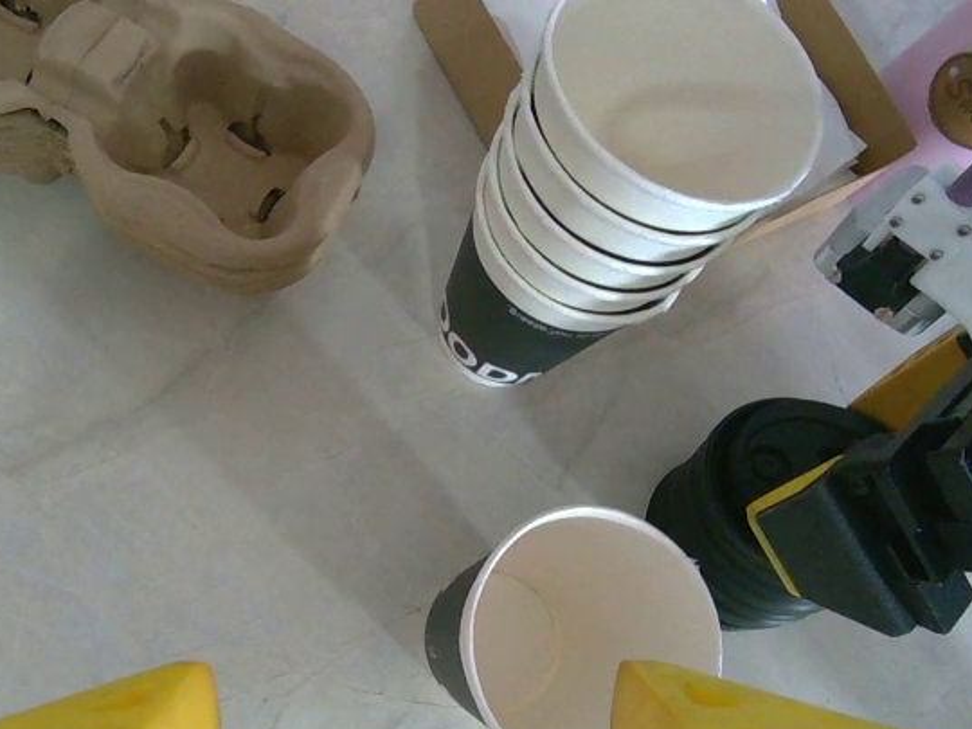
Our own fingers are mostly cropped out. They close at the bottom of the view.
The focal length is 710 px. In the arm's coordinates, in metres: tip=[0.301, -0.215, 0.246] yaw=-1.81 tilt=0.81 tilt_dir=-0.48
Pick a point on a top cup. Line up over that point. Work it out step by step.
Top cup: at (677, 107)
Where the gripper would land: (281, 681)
Offset right in the image ≈ 0.091 m
Offset up in the image ≈ 0.158 m
Image right, in the arm's axes = (cos(yaw), sin(yaw)) = (cos(-1.81), sin(-1.81)) = (-0.237, -0.972)
Image up, in the arm's axes = (-sin(yaw), cos(yaw)) = (0.972, -0.237)
Move = offset right × image right + offset up × image up = 0.091 × (-0.237, -0.972) + 0.158 × (0.972, -0.237) = (0.132, -0.126) m
Target = tip + move = (0.301, -0.215) + (0.132, -0.126) = (0.433, -0.341) m
Distance to move = √(0.132² + (-0.126)²) = 0.182 m
Lined up before the move (within 0.02 m)? 0.182 ≥ 0.02, so no
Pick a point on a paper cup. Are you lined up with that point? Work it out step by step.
Paper cup: at (585, 593)
Where the gripper would land: (281, 681)
Offset right in the image ≈ 0.120 m
Offset up in the image ≈ 0.034 m
Image right, in the arm's axes = (cos(yaw), sin(yaw)) = (cos(-1.81), sin(-1.81)) = (-0.237, -0.972)
Image up, in the arm's axes = (-sin(yaw), cos(yaw)) = (0.972, -0.237)
Move = offset right × image right + offset up × image up = 0.120 × (-0.237, -0.972) + 0.034 × (0.972, -0.237) = (0.005, -0.125) m
Target = tip + move = (0.301, -0.215) + (0.005, -0.125) = (0.306, -0.340) m
Distance to move = √(0.005² + (-0.125)²) = 0.125 m
Lined up (within 0.02 m)? 0.125 ≥ 0.02, so no
